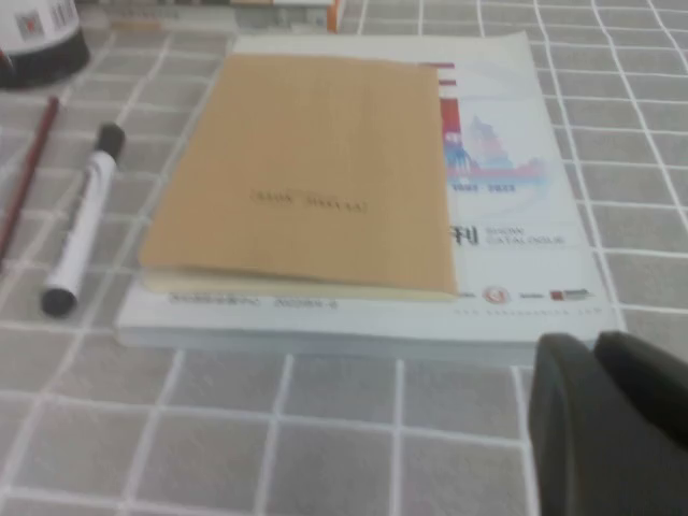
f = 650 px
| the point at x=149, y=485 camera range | 27.1 centimeters |
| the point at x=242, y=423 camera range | 28.9 centimeters |
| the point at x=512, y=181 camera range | 38.0 centimeters |
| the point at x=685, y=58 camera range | 48.9 centimeters |
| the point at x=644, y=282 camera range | 31.7 centimeters |
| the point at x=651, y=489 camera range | 6.9 centimeters |
